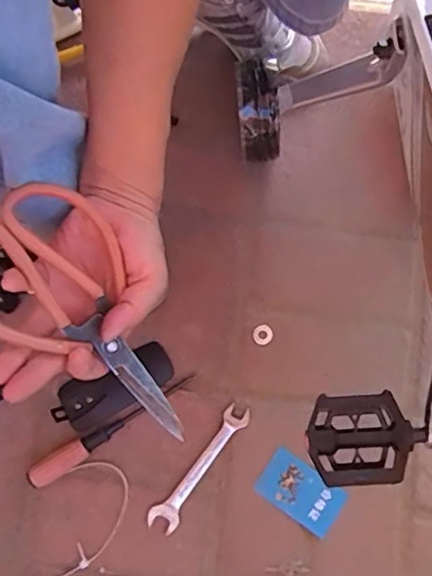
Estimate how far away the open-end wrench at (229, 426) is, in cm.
62.2
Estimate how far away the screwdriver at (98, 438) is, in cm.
63.1
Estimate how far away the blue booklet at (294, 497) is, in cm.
62.1
